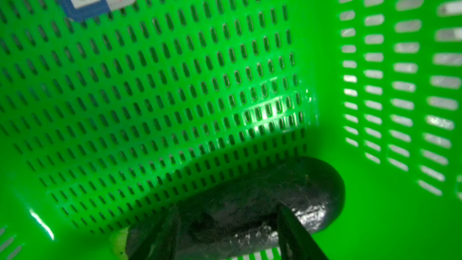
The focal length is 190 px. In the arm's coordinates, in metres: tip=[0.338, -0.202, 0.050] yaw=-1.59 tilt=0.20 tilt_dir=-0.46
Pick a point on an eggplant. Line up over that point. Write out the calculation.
Eggplant: pixel (228, 216)
Where the gripper would land: (226, 167)
Gap right in the image ≈ -0.001 m
Gap up in the image ≈ -0.018 m
Image right, in the arm's axes = (cos(yaw), sin(yaw)) = (cos(-1.59), sin(-1.59)) = (-0.019, -1.000)
Image up, in the arm's axes = (-sin(yaw), cos(yaw)) = (1.000, -0.019)
Move = gap right × image right + gap up × image up = -0.001 × (-0.019, -1.000) + (-0.018) × (1.000, -0.019) = (-0.018, 0.001) m
New position = tip + move = (0.338, -0.202) + (-0.018, 0.001) = (0.320, -0.201) m
Length of the move = √((-0.018)² + 0.001²) = 0.018 m
Already lined up (within 0.02 m)? 0.018 < 0.02, so yes
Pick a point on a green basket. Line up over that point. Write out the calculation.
Green basket: pixel (335, 51)
Where the gripper would land: (226, 167)
Gap right in the image ≈ 0.065 m
Gap up in the image ≈ 0.074 m
Image right, in the arm's axes = (cos(yaw), sin(yaw)) = (cos(-1.59), sin(-1.59)) = (-0.019, -1.000)
Image up, in the arm's axes = (-sin(yaw), cos(yaw)) = (1.000, -0.019)
Move = gap right × image right + gap up × image up = 0.065 × (-0.019, -1.000) + 0.074 × (1.000, -0.019) = (0.073, -0.066) m
New position = tip + move = (0.338, -0.202) + (0.073, -0.066) = (0.411, -0.268) m
Length of the move = √(0.073² + (-0.066)²) = 0.098 m
Already lined up (within 0.02 m)? 0.098 ≥ 0.02, so no
